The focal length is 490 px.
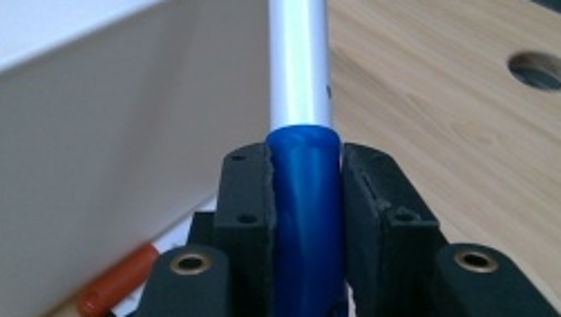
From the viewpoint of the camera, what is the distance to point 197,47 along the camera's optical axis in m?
0.196

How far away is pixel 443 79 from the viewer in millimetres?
370

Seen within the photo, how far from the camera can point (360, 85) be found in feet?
1.193

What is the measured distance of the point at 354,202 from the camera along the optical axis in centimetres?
8.7

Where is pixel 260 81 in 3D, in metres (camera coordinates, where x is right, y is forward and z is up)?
(-0.010, 0.248, 0.039)

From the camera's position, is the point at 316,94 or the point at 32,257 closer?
the point at 316,94

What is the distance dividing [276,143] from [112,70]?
9.9cm

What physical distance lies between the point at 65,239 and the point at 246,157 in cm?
15.1

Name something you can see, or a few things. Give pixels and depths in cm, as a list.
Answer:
- barrel (300, 50): 10.4 cm

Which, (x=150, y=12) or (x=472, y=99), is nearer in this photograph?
(x=150, y=12)

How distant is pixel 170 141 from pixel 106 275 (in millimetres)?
79

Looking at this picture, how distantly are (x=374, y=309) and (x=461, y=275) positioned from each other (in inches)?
0.64

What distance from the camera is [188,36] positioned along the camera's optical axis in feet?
0.617

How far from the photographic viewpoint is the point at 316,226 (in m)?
0.089

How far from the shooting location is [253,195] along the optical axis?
0.080 m

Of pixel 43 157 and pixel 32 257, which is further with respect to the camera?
pixel 32 257

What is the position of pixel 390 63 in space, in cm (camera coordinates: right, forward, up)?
(8.5, 38.1, 7.4)

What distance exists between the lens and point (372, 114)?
344mm
